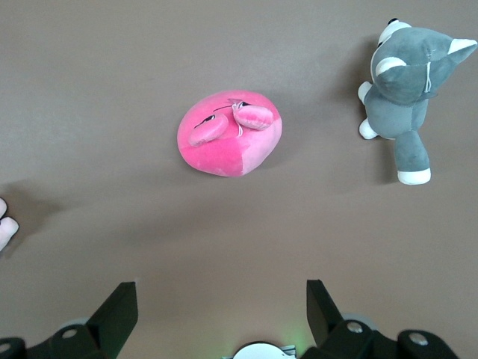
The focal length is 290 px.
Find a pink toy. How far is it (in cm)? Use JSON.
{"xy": [229, 131], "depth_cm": 43.9}
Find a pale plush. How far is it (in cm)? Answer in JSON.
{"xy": [414, 59], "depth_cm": 42.1}
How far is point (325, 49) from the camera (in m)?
0.558
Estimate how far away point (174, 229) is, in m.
0.641
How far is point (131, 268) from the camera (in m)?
0.663
